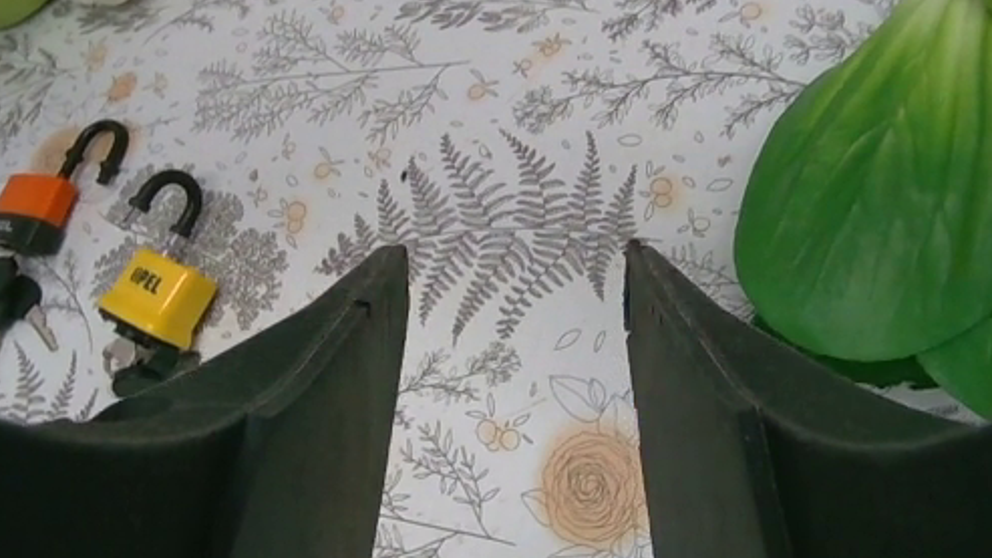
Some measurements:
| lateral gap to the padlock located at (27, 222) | 10.4 inches to the left. |
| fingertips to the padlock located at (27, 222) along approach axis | 6.4 inches. |
